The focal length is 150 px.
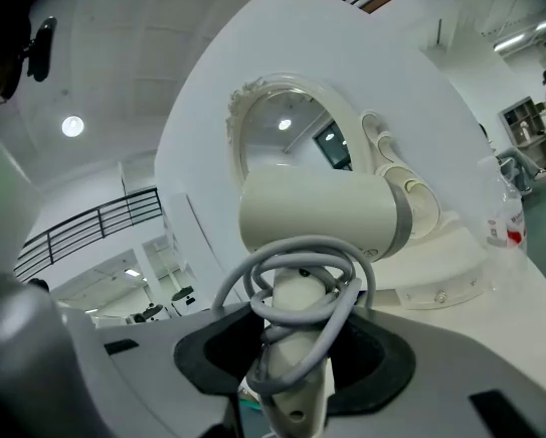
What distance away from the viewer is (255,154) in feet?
2.03

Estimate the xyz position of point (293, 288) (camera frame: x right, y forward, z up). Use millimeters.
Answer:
(11, 82, -40)

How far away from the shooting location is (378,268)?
296mm

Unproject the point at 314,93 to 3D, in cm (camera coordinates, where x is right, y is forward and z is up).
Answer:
(9.9, 33.5, 34.0)

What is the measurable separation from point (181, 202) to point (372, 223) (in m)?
1.67

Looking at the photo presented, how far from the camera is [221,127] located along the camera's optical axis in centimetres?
72.0

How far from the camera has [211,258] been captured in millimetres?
1360

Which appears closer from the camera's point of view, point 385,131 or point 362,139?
point 385,131

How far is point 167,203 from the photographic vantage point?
134.8cm

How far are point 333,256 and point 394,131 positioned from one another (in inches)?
13.47

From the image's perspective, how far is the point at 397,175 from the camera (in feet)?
0.84

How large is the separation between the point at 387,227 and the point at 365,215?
0.02 metres

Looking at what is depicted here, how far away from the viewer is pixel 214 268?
1334mm

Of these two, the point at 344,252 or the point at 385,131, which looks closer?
the point at 344,252

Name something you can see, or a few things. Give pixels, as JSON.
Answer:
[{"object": "cord", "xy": [303, 275]}]

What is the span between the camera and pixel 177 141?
52.88 inches

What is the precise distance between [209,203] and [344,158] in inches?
39.60

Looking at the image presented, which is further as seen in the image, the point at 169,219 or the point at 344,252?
the point at 169,219
